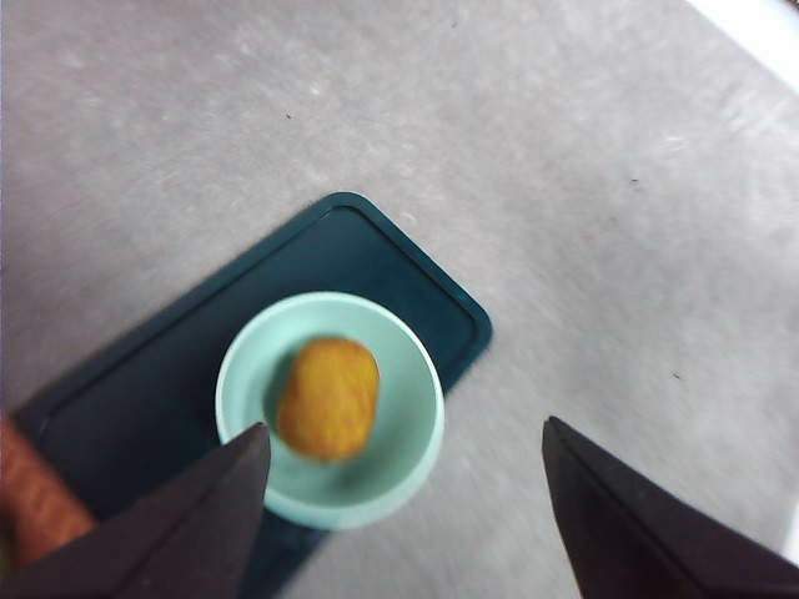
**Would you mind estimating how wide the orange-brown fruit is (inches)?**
2.0

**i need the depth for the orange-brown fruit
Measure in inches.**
12.1

